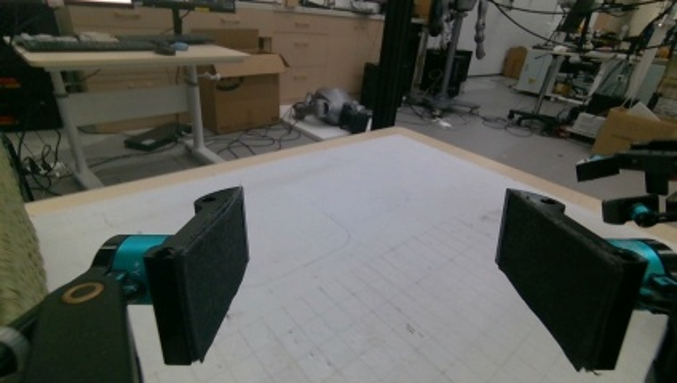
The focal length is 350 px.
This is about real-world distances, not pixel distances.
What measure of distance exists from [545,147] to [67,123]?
3195mm

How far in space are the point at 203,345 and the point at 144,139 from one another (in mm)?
2412

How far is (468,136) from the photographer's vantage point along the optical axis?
2.919m

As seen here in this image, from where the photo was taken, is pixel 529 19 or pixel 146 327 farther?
pixel 529 19

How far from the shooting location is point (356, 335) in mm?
268

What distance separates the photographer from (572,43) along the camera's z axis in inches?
140.34

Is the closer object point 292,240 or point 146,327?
point 146,327

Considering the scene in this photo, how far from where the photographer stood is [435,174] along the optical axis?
0.560 m

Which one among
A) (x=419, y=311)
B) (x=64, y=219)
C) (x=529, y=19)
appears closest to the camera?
(x=419, y=311)

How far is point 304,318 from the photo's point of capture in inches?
11.01

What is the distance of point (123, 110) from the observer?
1725mm

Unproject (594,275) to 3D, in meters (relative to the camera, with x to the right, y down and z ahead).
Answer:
(0.048, 0.016, 0.064)

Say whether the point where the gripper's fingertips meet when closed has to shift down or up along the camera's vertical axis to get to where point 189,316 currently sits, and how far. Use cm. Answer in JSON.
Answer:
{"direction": "down", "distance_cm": 1.7}

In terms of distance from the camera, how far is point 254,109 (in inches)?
100.85

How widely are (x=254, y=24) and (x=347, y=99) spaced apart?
34.89 inches

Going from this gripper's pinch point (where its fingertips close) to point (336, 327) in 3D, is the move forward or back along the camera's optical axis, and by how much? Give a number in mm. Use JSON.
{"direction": "forward", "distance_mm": 160}

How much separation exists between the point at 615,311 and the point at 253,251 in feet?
1.049

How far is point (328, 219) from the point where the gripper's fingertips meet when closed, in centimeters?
30.2

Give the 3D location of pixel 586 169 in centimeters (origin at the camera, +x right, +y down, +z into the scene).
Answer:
(28.1, -2.5, 38.9)

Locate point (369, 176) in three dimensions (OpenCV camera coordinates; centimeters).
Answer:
(4.7, -2.3, 52.9)

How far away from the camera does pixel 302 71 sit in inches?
118.52

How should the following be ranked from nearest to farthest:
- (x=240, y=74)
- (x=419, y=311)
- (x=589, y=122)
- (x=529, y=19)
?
(x=419, y=311), (x=240, y=74), (x=589, y=122), (x=529, y=19)

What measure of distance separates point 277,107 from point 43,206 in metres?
2.391

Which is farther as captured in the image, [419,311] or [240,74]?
[240,74]

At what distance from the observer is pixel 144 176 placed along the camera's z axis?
1.812 metres

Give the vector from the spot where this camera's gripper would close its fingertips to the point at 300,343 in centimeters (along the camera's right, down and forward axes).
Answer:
(-3.8, 10.6, 14.5)

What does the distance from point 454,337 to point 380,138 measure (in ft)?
1.577
